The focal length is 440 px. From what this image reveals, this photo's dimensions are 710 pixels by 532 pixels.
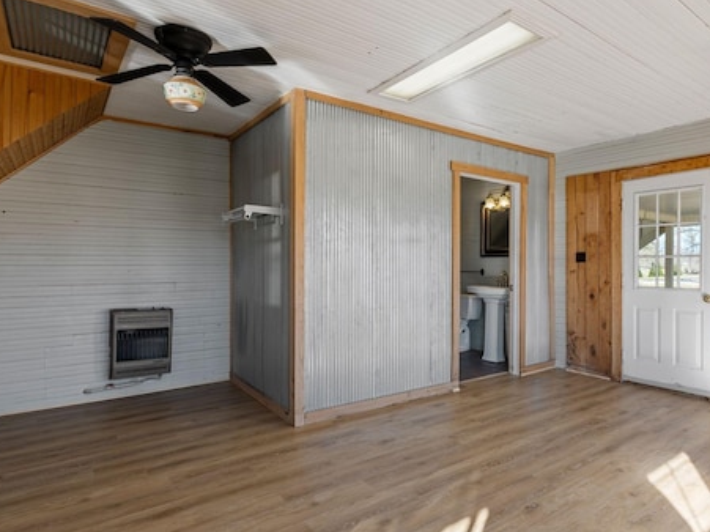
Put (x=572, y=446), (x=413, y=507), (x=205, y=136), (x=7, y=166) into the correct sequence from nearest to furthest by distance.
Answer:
(x=413, y=507) < (x=572, y=446) < (x=7, y=166) < (x=205, y=136)

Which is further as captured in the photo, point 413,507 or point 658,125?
point 658,125

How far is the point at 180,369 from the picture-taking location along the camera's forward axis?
5.03 m

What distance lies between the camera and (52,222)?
4.47 metres

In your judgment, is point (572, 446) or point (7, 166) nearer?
point (572, 446)

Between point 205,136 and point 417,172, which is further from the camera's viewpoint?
point 205,136

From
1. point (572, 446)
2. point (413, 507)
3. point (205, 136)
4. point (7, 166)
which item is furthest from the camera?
point (205, 136)

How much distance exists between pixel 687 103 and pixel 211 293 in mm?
5175

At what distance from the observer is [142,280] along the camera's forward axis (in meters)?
4.88

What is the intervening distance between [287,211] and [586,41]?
8.35 ft

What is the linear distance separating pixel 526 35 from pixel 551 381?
3642 millimetres

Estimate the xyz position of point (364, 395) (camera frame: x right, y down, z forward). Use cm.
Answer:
(11, 117, 398)

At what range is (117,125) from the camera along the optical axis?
4763 mm

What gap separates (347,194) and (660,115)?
3144 mm

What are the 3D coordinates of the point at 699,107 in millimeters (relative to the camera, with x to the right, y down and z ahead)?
(3189, -1462, 3721)

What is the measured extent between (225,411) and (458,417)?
2105 millimetres

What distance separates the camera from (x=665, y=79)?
126 inches

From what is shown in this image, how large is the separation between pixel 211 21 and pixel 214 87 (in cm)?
44

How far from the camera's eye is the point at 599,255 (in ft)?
16.2

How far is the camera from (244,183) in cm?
490

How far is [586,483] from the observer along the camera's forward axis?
253 cm

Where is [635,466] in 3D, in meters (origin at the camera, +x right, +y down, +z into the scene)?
(1.86, 1.33, 2.71)

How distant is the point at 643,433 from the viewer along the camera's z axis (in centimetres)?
325
